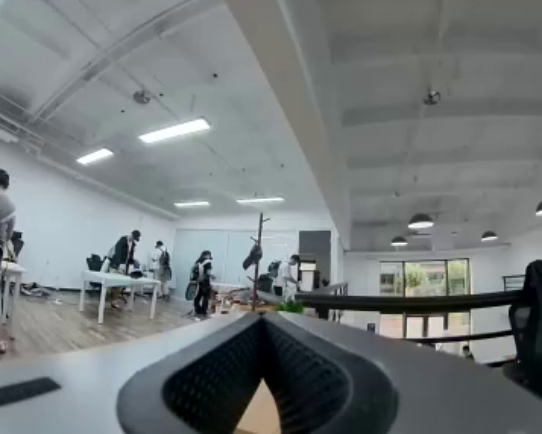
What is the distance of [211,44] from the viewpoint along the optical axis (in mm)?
2292

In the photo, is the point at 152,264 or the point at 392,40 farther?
the point at 152,264

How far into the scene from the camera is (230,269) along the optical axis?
6.131m

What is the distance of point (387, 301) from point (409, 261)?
19.130ft

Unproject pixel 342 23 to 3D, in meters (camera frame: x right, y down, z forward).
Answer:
(0.787, -2.049, 1.929)

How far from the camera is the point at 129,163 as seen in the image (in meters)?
5.418

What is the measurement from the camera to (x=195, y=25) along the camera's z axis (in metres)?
1.998

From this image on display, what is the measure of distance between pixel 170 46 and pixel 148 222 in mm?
5446

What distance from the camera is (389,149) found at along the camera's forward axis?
4.112m

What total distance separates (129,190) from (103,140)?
69.99 inches

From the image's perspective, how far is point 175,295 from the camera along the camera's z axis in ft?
20.527

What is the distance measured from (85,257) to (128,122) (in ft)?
11.547

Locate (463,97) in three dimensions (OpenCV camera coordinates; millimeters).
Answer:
(2955, -1748, 2645)

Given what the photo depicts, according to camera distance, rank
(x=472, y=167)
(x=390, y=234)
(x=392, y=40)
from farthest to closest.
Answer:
(x=390, y=234) > (x=472, y=167) > (x=392, y=40)

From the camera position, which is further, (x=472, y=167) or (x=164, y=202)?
(x=164, y=202)

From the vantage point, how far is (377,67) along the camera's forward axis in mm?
2461

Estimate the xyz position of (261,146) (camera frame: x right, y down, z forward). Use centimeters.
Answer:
(-18.2, -145.3, 457.4)

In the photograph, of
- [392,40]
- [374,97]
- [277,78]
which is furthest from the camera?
[374,97]

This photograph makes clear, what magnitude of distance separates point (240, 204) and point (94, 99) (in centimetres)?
445.3

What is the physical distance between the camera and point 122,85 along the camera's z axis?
9.305 ft

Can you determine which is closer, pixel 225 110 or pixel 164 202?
pixel 225 110

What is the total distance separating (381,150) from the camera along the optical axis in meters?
4.208

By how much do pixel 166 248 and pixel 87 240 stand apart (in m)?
2.423
